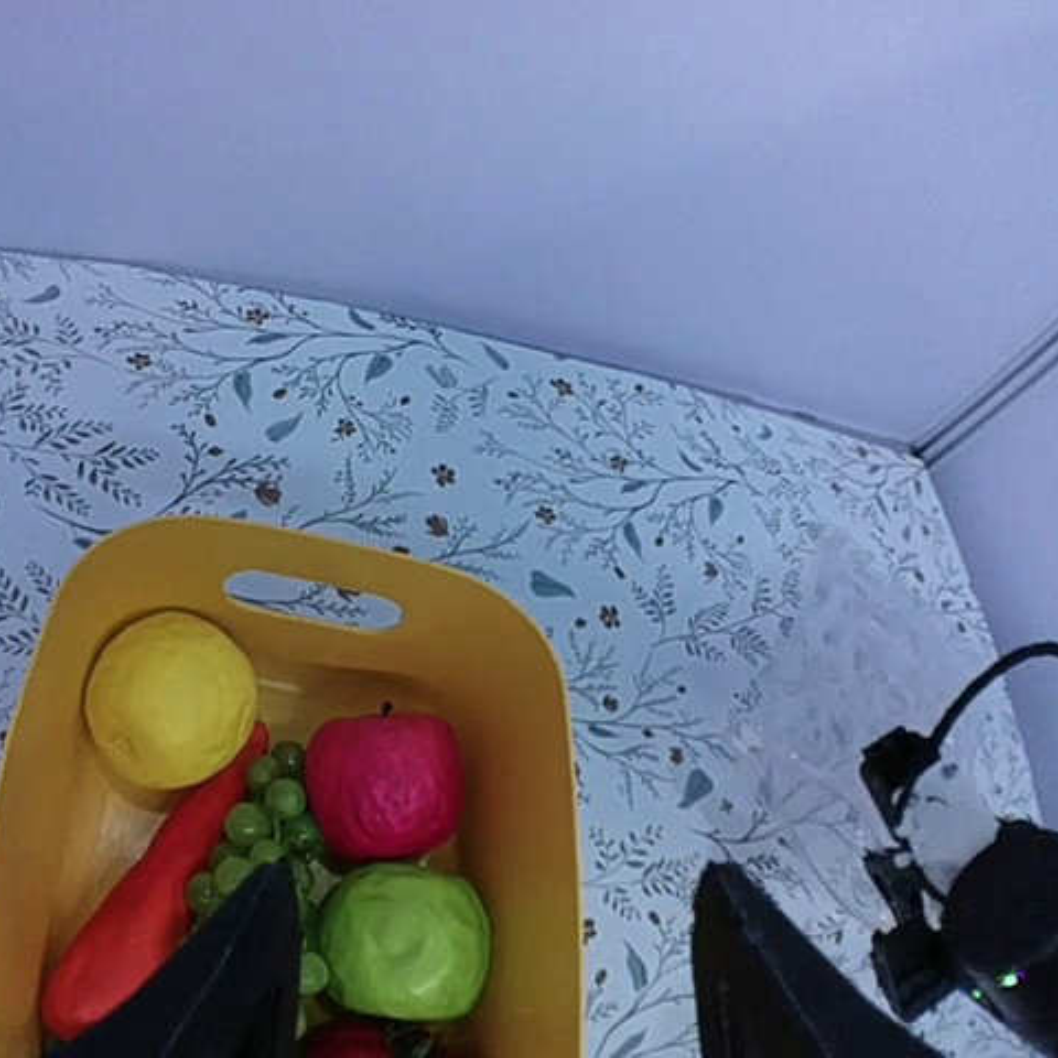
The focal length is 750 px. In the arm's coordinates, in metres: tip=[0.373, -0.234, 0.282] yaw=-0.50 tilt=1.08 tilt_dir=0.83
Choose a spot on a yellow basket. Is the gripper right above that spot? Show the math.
Yellow basket: at (534, 750)
Going straight down, the gripper lands at: (255, 927)
Gap right in the picture ≈ 0.098 m
Gap up in the picture ≈ 0.080 m
Picture right, in the arm's axes = (cos(yaw), sin(yaw)) = (cos(-0.50), sin(-0.50)) = (0.878, -0.479)
Picture up, in the arm's axes = (-sin(yaw), cos(yaw)) = (0.479, 0.878)
Move = gap right × picture right + gap up × picture up = 0.098 × (0.878, -0.479) + 0.080 × (0.479, 0.878) = (0.124, 0.023) m
Target = tip + move = (0.373, -0.234) + (0.124, 0.023) = (0.497, -0.211) m
Length of the move = √(0.124² + 0.023²) = 0.126 m
Lined up (within 0.02 m)? 0.126 ≥ 0.02, so no
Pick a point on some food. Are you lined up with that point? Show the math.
Food: at (384, 783)
Going straight down, the gripper lands at: (255, 927)
Gap right in the picture ≈ 0.040 m
Gap up in the picture ≈ 0.064 m
Picture right, in the arm's axes = (cos(yaw), sin(yaw)) = (cos(-0.50), sin(-0.50)) = (0.878, -0.479)
Picture up, in the arm's axes = (-sin(yaw), cos(yaw)) = (0.479, 0.878)
Move = gap right × picture right + gap up × picture up = 0.040 × (0.878, -0.479) + 0.064 × (0.479, 0.878) = (0.066, 0.037) m
Target = tip + move = (0.373, -0.234) + (0.066, 0.037) = (0.439, -0.197) m
Length of the move = √(0.066² + 0.037²) = 0.076 m
Lined up (within 0.02 m)? 0.076 ≥ 0.02, so no
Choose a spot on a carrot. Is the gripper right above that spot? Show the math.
Carrot: at (148, 904)
Going straight down, the gripper lands at: (255, 927)
Gap right in the picture ≈ -0.051 m
Gap up in the picture ≈ 0.002 m
Picture right, in the arm's axes = (cos(yaw), sin(yaw)) = (cos(-0.50), sin(-0.50)) = (0.878, -0.479)
Picture up, in the arm's axes = (-sin(yaw), cos(yaw)) = (0.479, 0.878)
Move = gap right × picture right + gap up × picture up = -0.051 × (0.878, -0.479) + 0.002 × (0.479, 0.878) = (-0.044, 0.026) m
Target = tip + move = (0.373, -0.234) + (-0.044, 0.026) = (0.329, -0.208) m
Length of the move = √((-0.044)² + 0.026²) = 0.051 m
Lined up (within 0.02 m)? 0.051 ≥ 0.02, so no
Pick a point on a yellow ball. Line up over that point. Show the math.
Yellow ball: at (170, 699)
Going straight down, the gripper lands at: (255, 927)
Gap right in the picture ≈ -0.053 m
Gap up in the picture ≈ 0.084 m
Picture right, in the arm's axes = (cos(yaw), sin(yaw)) = (cos(-0.50), sin(-0.50)) = (0.878, -0.479)
Picture up, in the arm's axes = (-sin(yaw), cos(yaw)) = (0.479, 0.878)
Move = gap right × picture right + gap up × picture up = -0.053 × (0.878, -0.479) + 0.084 × (0.479, 0.878) = (-0.006, 0.099) m
Target = tip + move = (0.373, -0.234) + (-0.006, 0.099) = (0.367, -0.135) m
Length of the move = √((-0.006)² + 0.099²) = 0.099 m
Already lined up (within 0.02 m)? 0.099 ≥ 0.02, so no
